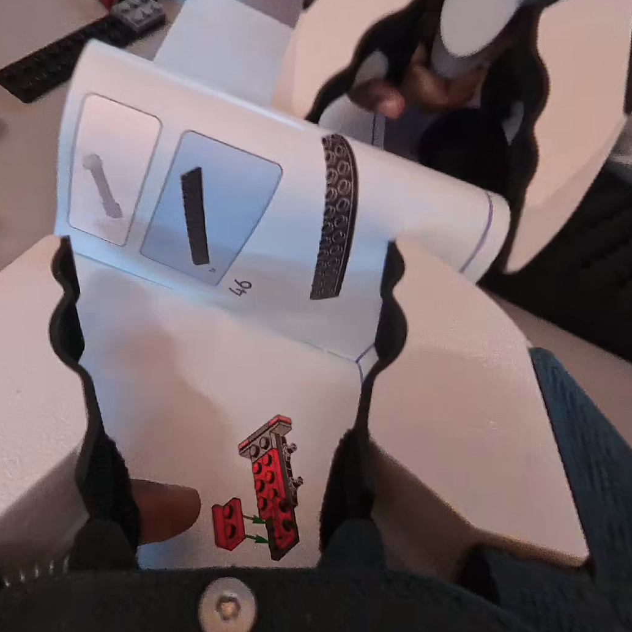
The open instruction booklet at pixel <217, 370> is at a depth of 17 centimeters.
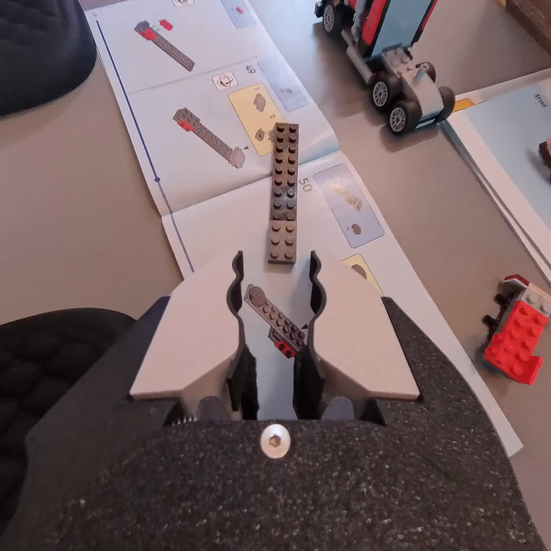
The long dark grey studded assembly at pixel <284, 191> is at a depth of 16 centimeters.
